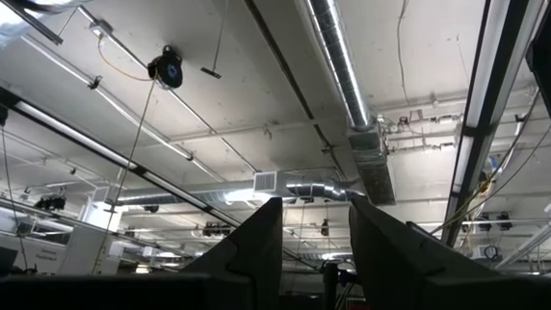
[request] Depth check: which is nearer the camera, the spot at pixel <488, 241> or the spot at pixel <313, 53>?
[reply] the spot at pixel <313, 53>
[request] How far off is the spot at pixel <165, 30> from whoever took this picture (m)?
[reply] 2.34m
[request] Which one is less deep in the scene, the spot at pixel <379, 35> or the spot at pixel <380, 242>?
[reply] the spot at pixel <380, 242>
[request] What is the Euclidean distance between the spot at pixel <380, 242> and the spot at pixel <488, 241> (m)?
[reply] 5.53m
